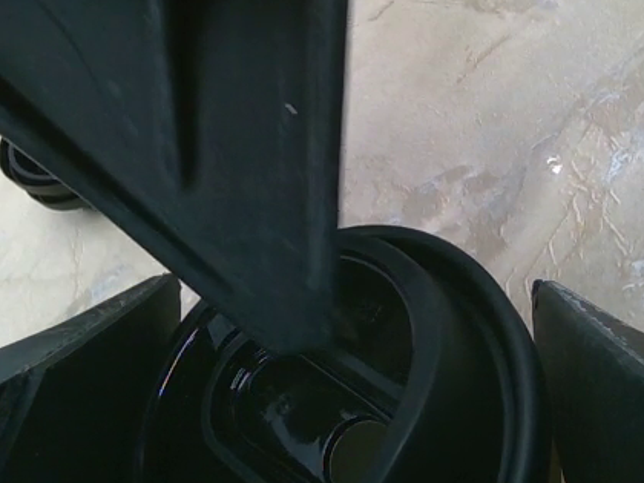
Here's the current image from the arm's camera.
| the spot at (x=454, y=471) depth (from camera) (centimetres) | 10.1 |
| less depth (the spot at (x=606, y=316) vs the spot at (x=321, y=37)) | spot at (x=321, y=37) |
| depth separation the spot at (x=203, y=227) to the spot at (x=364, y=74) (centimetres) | 21.5 |
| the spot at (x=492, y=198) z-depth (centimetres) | 23.2 |
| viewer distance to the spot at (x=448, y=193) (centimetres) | 24.4 |
